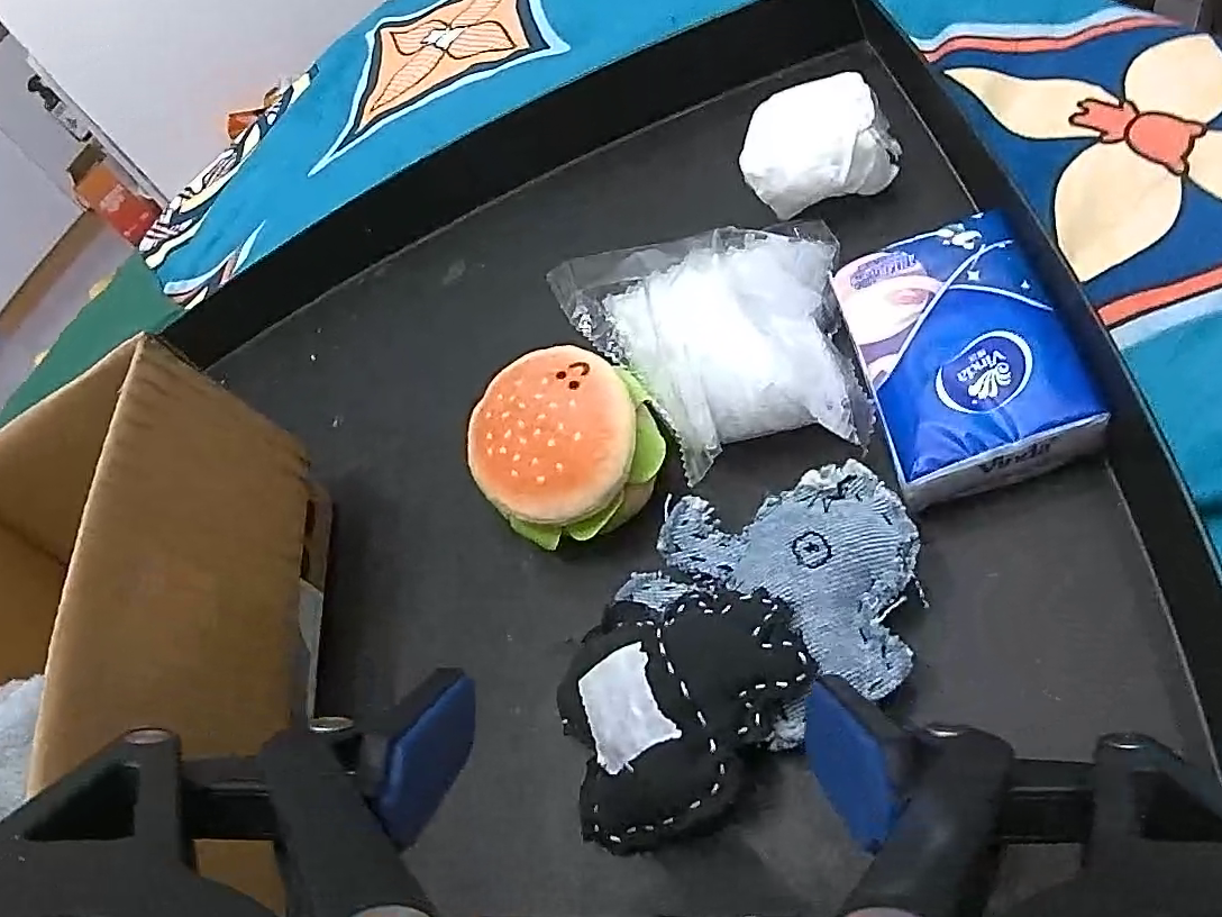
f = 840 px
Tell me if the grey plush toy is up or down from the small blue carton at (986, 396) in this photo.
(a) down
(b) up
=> a
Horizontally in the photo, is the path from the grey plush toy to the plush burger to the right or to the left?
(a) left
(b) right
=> a
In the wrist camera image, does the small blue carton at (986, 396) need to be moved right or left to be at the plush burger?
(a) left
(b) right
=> a
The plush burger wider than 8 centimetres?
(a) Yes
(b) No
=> b
